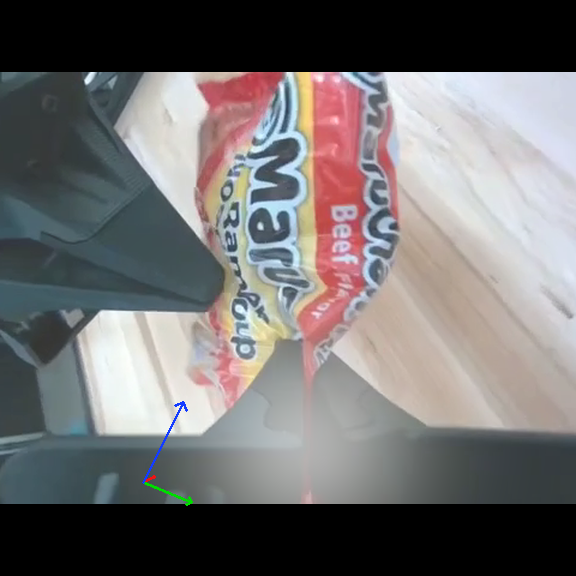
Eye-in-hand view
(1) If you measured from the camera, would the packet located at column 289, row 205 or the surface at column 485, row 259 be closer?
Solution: The packet located at column 289, row 205
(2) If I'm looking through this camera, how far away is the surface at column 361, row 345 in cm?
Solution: 23.2 centimetres
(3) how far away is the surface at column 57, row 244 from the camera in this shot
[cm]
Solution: 11.1 centimetres
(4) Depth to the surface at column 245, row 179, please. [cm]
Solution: 9.6 centimetres
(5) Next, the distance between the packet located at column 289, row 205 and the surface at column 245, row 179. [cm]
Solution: 1.5 centimetres
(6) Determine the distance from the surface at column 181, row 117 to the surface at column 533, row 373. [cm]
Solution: 37.4 centimetres
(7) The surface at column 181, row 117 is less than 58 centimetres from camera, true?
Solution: Yes
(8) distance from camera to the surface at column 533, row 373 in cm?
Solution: 17.9 centimetres
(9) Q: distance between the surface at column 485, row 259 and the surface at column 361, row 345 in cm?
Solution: 8.0 centimetres
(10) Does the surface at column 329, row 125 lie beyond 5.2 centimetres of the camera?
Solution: Yes
